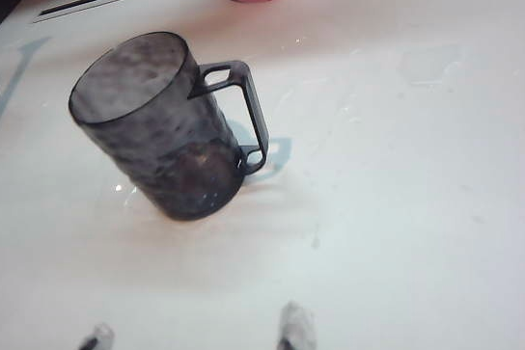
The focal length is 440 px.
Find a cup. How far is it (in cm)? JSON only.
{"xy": [153, 129], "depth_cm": 23.5}
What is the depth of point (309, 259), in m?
0.241
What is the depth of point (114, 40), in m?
0.515
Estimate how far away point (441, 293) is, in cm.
20.5
